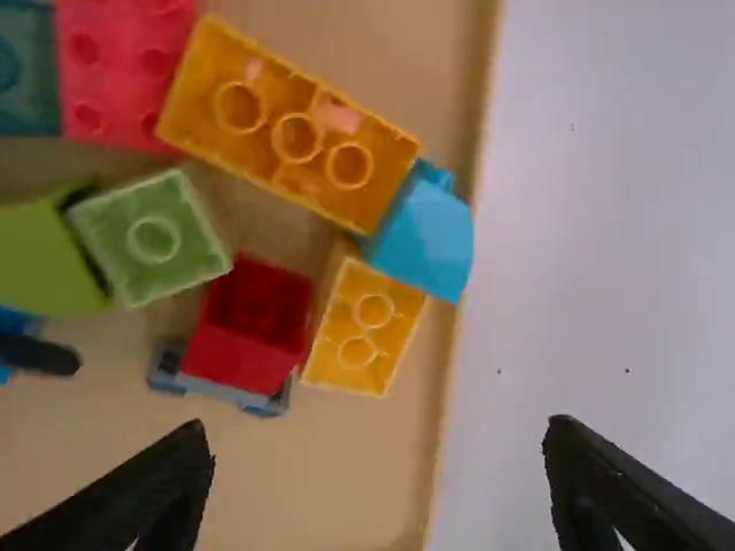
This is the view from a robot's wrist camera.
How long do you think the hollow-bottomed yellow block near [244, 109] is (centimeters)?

6.4 cm.

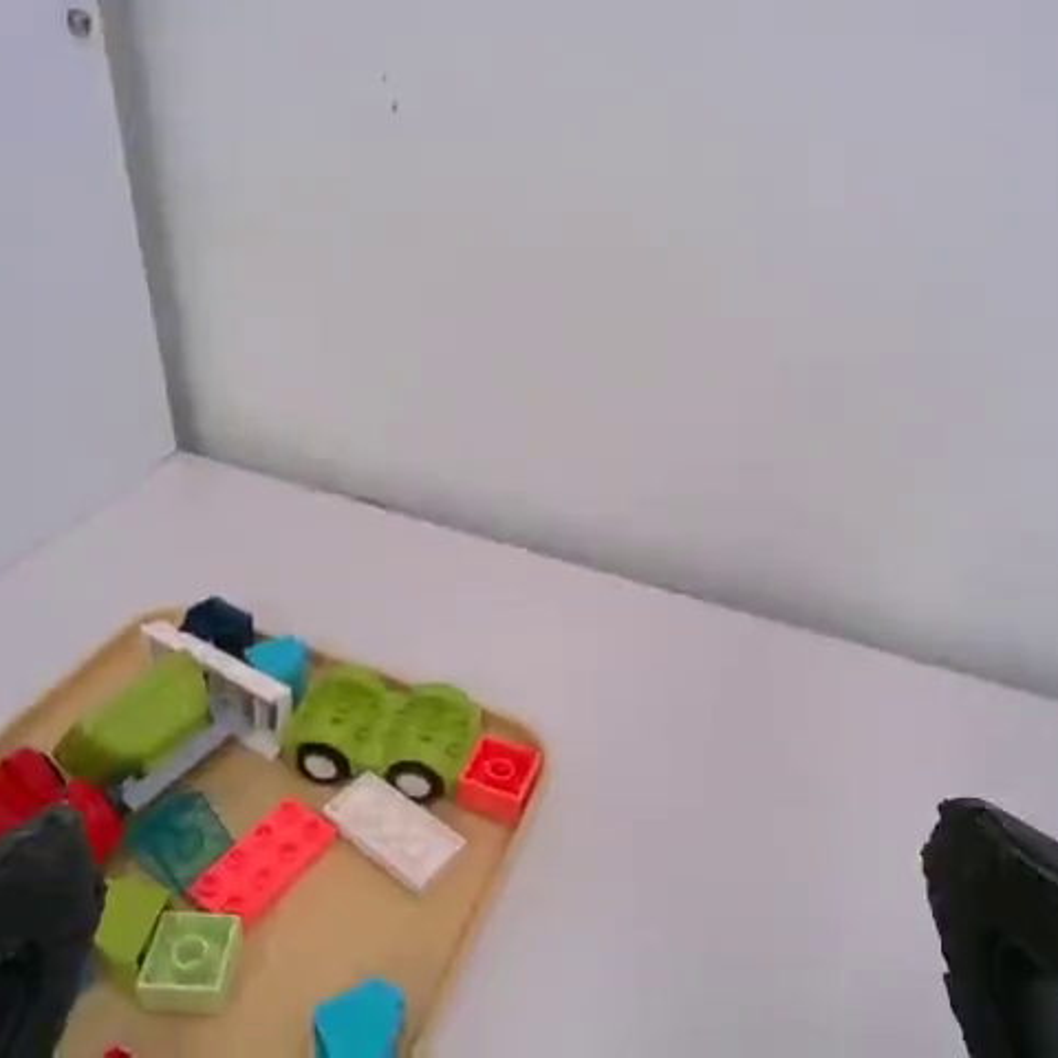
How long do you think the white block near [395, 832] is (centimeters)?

6.3 cm.

